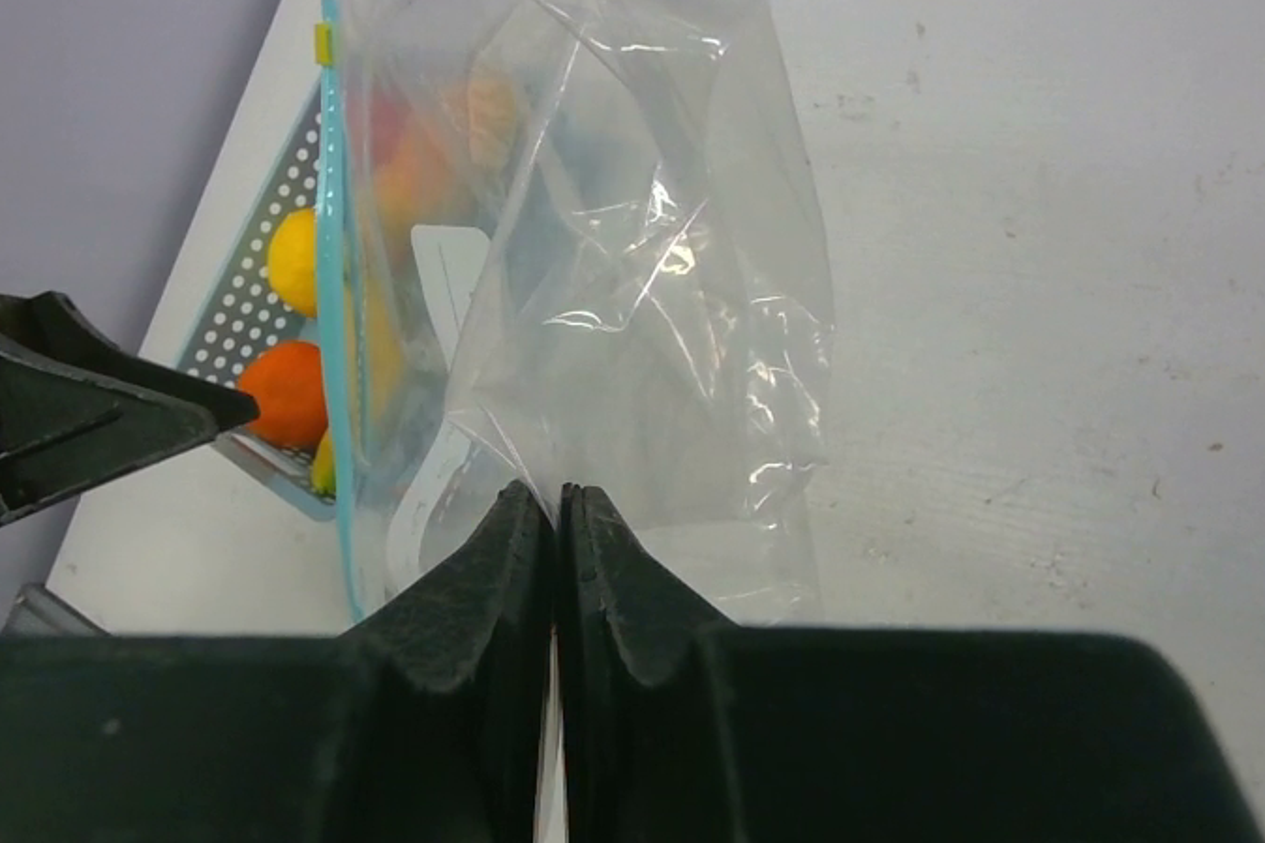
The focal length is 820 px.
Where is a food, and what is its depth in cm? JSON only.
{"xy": [280, 378], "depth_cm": 53.9}
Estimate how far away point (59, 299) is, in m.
0.410
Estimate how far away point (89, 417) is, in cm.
32.2
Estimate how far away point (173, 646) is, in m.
0.033
